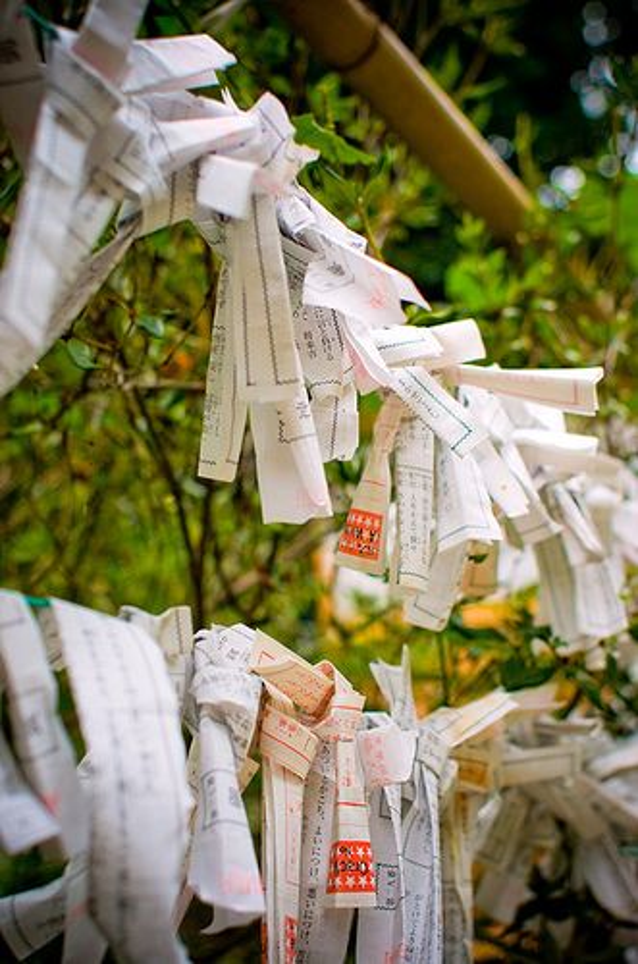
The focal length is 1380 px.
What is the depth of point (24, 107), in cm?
43.6
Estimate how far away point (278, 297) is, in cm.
47.0
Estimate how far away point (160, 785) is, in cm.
41.9
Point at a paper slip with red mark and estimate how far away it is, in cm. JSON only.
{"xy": [372, 500], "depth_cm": 53.1}
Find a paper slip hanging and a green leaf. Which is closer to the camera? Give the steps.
Paper slip hanging: at (220, 789), depth ≈ 45.3 cm
Green leaf: at (328, 143), depth ≈ 55.8 cm
Comparison: 45.3 < 55.8
Closer to the camera: paper slip hanging
